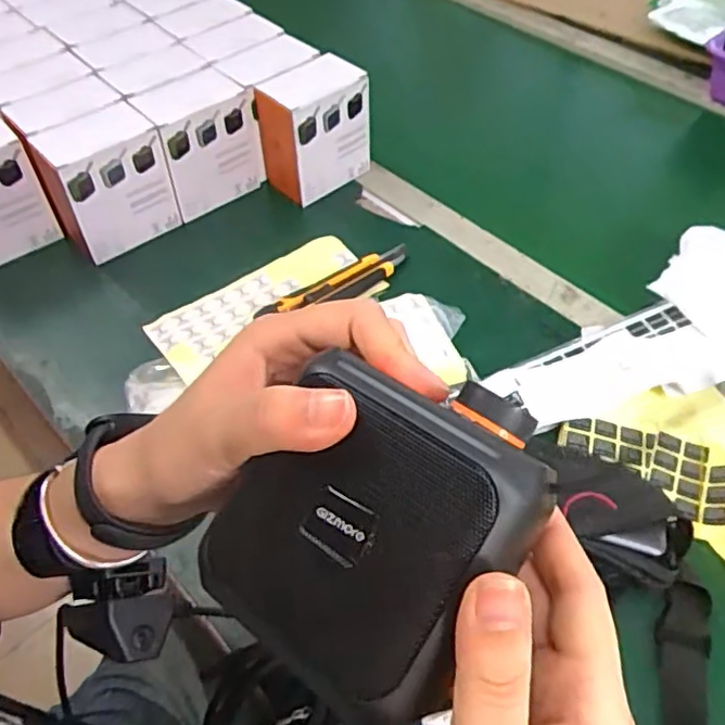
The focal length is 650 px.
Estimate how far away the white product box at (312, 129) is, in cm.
68.0
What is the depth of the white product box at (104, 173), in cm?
62.0
